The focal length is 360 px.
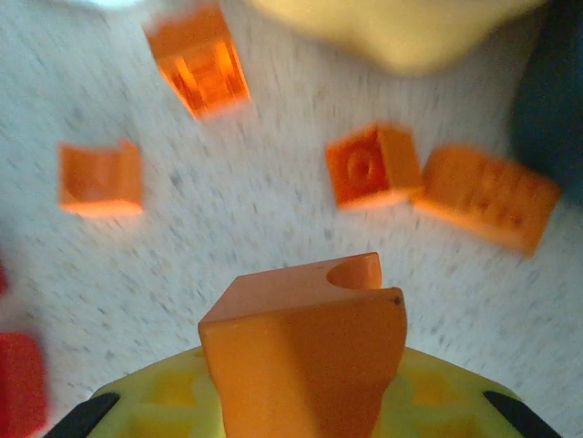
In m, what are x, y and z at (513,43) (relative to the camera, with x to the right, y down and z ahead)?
(0.115, -0.094, 0.184)

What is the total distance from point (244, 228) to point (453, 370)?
12.4cm

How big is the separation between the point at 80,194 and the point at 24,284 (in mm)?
59

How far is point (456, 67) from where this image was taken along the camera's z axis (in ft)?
0.603

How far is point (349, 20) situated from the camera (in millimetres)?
153

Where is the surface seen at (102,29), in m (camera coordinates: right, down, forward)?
(-0.103, -0.104, 0.191)

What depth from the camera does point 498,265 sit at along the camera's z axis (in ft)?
0.568

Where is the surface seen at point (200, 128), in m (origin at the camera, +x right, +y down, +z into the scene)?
(-0.048, -0.049, 0.184)

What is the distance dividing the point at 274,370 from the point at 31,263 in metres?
0.172

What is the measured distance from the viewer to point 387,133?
0.153m

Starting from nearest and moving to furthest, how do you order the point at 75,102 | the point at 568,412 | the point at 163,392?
the point at 163,392 → the point at 568,412 → the point at 75,102

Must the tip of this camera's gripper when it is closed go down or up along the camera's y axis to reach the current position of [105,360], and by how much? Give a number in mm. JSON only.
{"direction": "down", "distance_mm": 33}

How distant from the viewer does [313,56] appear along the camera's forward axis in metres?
0.186

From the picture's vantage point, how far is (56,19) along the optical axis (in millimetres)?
192

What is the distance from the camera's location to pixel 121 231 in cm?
17.9

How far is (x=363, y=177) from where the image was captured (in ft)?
0.522

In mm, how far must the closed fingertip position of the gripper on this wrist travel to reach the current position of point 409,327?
97

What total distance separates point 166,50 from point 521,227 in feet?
0.545

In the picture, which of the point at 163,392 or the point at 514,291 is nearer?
the point at 163,392

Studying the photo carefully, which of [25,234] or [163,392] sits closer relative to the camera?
[163,392]

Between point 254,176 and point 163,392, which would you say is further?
point 254,176

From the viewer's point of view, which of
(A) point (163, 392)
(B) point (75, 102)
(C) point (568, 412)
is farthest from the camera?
(B) point (75, 102)

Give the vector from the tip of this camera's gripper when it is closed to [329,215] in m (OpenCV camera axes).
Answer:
(0.017, -0.038, 0.085)

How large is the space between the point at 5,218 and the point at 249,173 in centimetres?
12.8

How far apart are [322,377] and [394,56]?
150 millimetres

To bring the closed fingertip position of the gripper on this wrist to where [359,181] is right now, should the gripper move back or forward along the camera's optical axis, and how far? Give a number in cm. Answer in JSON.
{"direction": "forward", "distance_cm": 6.7}

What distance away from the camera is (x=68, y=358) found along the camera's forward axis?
0.569 feet
